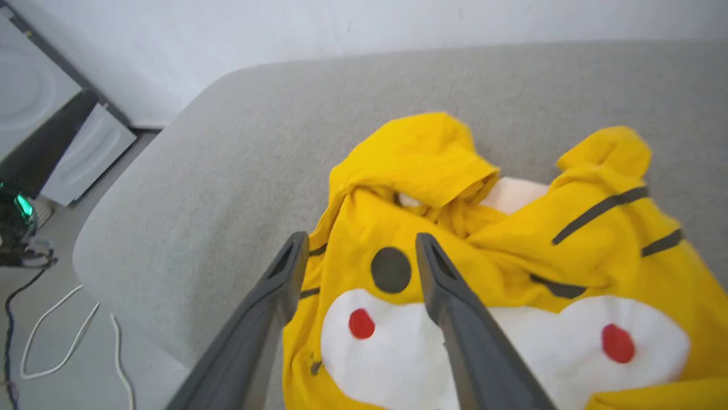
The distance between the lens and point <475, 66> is 351 mm.
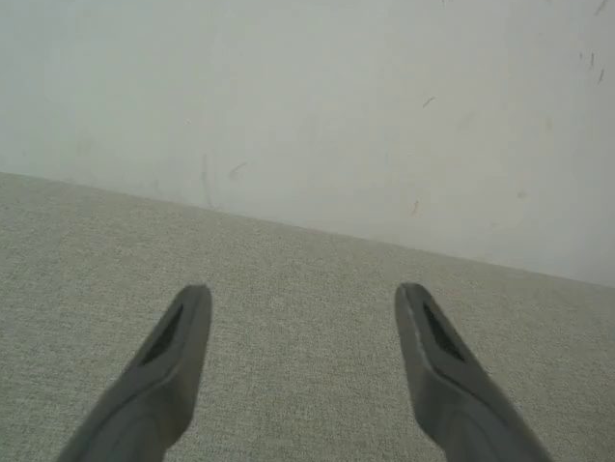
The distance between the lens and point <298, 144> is 563 mm.
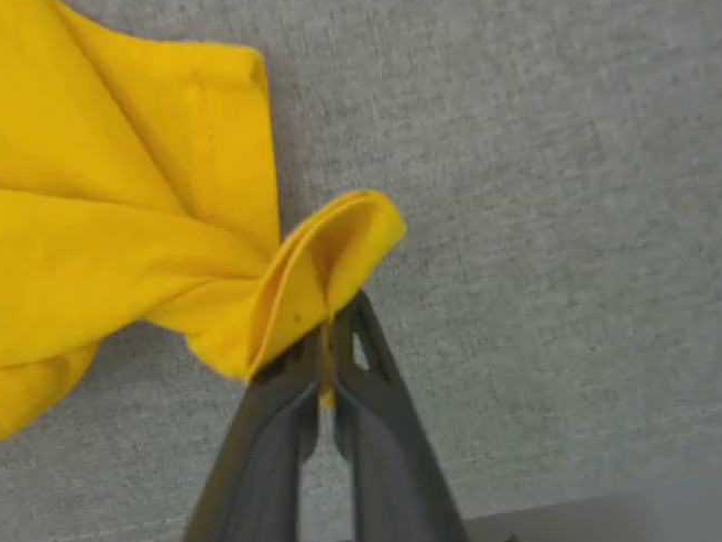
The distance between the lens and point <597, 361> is 143 mm.
